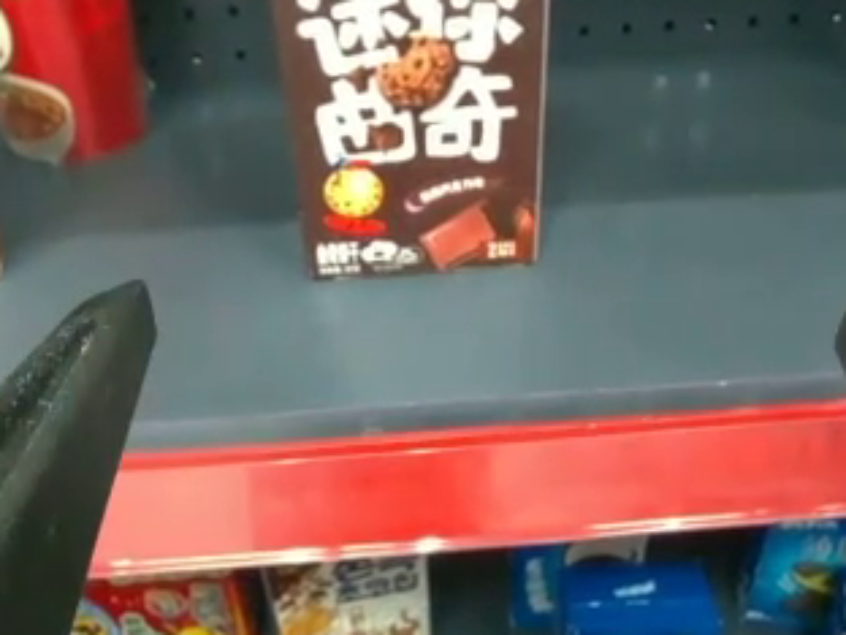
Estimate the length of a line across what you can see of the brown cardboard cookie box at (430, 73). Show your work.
Physical span ~ 8.5 cm
Opposite edges: (286, 73), (543, 73)
Apparent span = 543 - 286 = 257 px
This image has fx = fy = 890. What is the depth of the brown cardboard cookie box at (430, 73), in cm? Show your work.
Depth = focal length * physical span / apparent span = 890 * 8.5 / 257 = 29.4 cm
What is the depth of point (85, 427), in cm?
10.0
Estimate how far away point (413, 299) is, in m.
0.334
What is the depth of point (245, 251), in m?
0.363
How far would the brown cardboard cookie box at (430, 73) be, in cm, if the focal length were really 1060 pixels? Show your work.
Depth = focal length * physical span / apparent span = 1060 * 8.5 / 257 = 35.1 cm
